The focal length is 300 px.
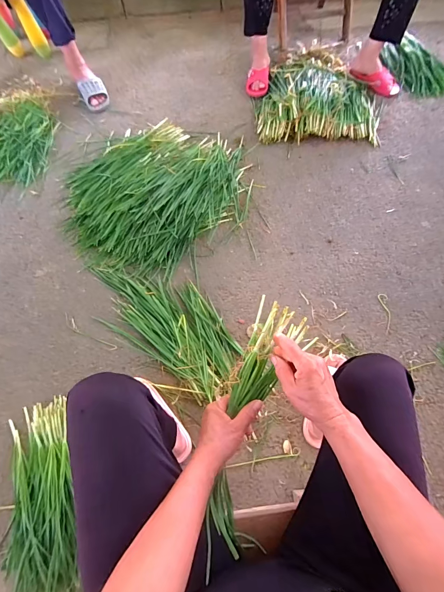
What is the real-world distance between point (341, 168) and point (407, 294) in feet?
1.76

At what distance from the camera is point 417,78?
52.52 inches

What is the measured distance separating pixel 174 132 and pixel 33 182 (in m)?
0.55

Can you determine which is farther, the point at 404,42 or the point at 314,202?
the point at 404,42

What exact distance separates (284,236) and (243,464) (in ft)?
2.27

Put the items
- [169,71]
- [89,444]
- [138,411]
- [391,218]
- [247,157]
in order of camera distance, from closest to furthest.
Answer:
[89,444], [138,411], [391,218], [247,157], [169,71]

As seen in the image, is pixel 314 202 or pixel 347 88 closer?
pixel 314 202

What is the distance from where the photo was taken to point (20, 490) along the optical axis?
27.64 inches

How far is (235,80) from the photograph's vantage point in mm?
1355

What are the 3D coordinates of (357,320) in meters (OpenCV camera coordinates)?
(0.405, 0.072, 0.905)

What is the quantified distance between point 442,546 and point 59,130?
156.1 centimetres

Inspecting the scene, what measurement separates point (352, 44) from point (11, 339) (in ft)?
6.41

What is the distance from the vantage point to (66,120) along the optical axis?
1.25 m

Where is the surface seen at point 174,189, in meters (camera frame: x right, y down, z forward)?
(-0.151, -0.343, 0.977)

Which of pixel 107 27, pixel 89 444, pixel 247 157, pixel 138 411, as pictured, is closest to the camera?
pixel 89 444

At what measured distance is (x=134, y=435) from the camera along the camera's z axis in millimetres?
383

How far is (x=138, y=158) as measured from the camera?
105.9 cm

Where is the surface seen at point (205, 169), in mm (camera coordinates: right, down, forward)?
(-58, -437, 1051)

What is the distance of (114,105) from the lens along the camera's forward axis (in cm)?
131.2

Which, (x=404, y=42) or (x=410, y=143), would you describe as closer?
(x=410, y=143)

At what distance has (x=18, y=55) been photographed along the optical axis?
146.8 centimetres

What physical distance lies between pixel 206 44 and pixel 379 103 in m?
0.89

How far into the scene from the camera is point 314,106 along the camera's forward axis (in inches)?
46.01
